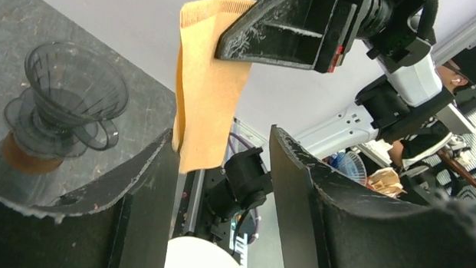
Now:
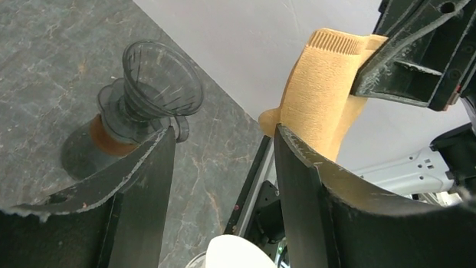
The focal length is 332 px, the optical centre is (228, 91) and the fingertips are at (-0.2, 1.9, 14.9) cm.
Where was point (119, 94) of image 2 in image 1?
[31, 105]
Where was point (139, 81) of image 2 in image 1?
[53, 87]
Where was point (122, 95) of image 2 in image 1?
[34, 107]
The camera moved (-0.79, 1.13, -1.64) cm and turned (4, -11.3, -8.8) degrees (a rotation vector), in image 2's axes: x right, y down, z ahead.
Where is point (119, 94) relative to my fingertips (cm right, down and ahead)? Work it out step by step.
Match in image 1: (31, 105)
Lens distortion: small, but there's too little parallax to triangulate reliably
Estimated depth ≈ 38.3 cm
Right of the camera = (x − centre x) × depth ÷ focal length = (119 − 228) × 38.3 ÷ 332 = -12.6 cm
Down from the camera = (y − centre y) × depth ÷ focal length = (94 − 91) × 38.3 ÷ 332 = 0.3 cm
From the fingertips = (right, down, depth) − fingertips = (-12.6, 0.3, 38.3) − (-0.2, 1.9, 14.9) = (-12.4, -1.6, 23.4) cm
If I closed now, would that point be between the fingertips? no
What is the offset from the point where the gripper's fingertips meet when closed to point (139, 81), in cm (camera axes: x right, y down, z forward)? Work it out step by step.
Match in image 1: (53, 87)
Lens distortion: small, but there's too little parallax to triangulate reliably
Estimated depth ≈ 38.0 cm
Right of the camera = (x − centre x) × depth ÷ focal length = (139 − 228) × 38.0 ÷ 332 = -10.2 cm
Down from the camera = (y − centre y) × depth ÷ focal length = (81 − 91) × 38.0 ÷ 332 = -1.1 cm
From the fingertips = (right, down, depth) − fingertips = (-10.2, -1.1, 38.0) − (-0.2, 1.9, 14.9) = (-10.0, -3.0, 23.1) cm
If I closed now, would that point be between the fingertips? no
